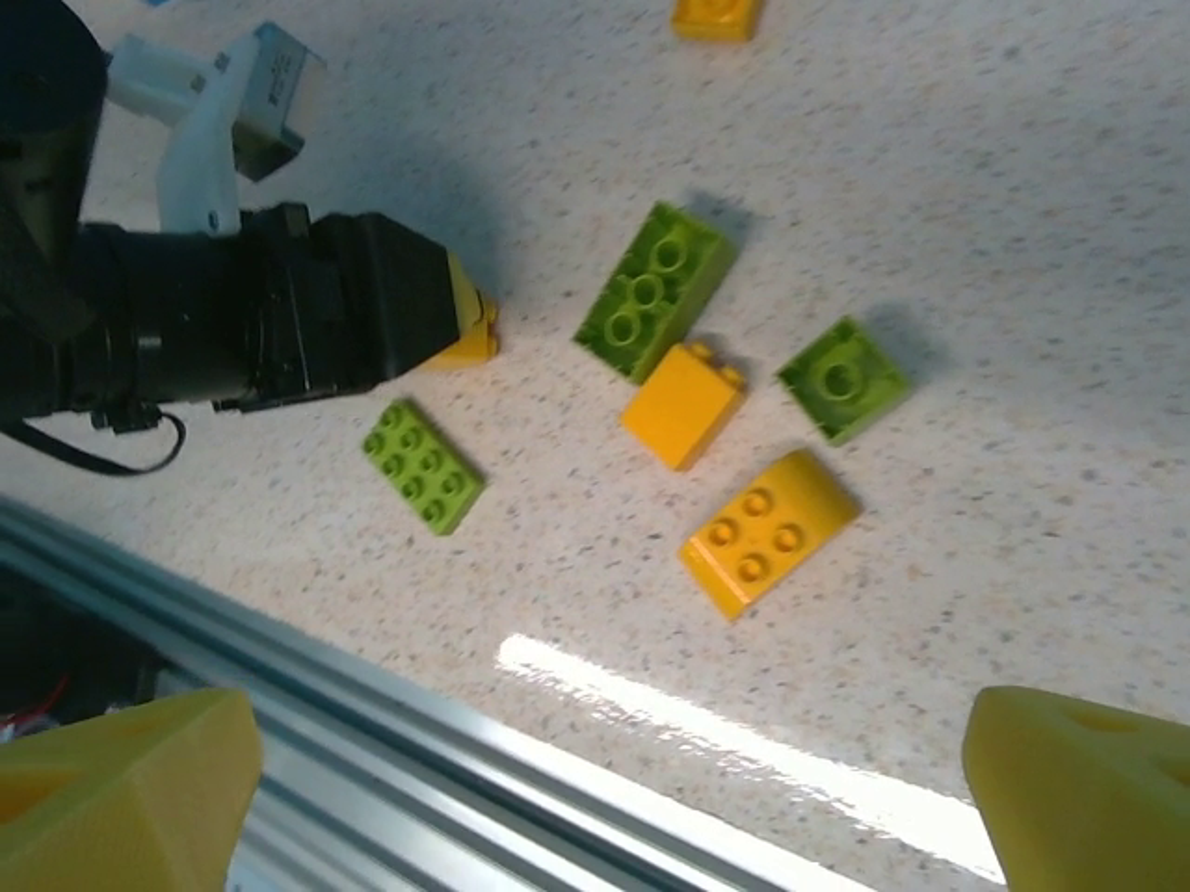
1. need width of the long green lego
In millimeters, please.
37 mm
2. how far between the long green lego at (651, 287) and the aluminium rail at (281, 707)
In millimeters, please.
290 mm
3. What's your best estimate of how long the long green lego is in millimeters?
64 mm
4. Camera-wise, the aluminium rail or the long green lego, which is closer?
the long green lego
